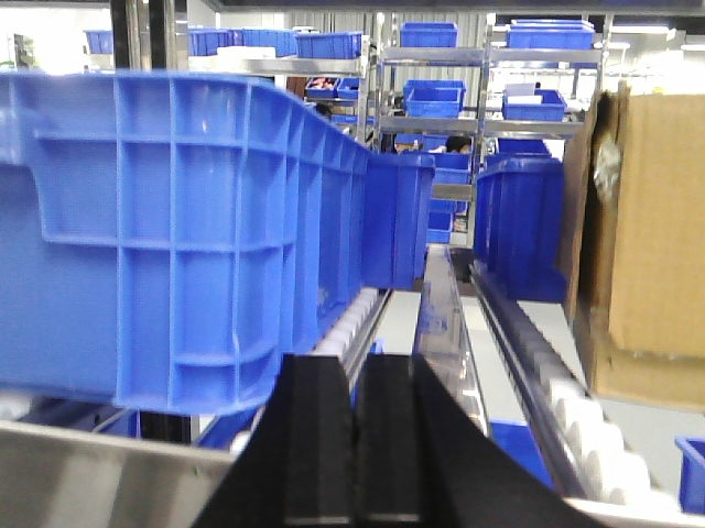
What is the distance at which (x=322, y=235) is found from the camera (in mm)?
470

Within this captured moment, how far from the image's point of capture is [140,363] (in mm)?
290

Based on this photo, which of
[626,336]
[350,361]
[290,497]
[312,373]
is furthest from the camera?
[350,361]

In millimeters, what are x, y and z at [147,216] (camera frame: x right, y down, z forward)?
(-102, -16, 273)

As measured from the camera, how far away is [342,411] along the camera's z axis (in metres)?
0.096

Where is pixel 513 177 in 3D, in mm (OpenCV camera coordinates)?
(200, -86, 679)

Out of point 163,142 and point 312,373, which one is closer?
point 312,373

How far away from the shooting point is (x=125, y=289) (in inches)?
10.89

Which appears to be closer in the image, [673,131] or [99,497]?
[99,497]

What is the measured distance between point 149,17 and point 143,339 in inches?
31.76

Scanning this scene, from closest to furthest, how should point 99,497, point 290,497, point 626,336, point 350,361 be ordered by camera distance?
point 290,497 < point 99,497 < point 626,336 < point 350,361

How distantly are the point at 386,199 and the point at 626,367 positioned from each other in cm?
36.1

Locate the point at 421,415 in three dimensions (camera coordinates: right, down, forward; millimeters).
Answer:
(12, 29, 96)

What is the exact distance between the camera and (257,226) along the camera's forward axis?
11.71 inches

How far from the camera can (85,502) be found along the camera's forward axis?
0.226 metres

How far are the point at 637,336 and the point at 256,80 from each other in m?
0.277

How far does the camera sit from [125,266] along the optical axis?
27.4 cm

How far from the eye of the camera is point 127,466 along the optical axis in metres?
0.225

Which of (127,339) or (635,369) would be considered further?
(635,369)

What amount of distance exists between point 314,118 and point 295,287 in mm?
116

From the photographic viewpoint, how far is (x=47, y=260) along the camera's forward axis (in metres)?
0.282

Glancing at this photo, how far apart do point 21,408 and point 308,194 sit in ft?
0.724

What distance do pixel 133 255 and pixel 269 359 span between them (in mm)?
100
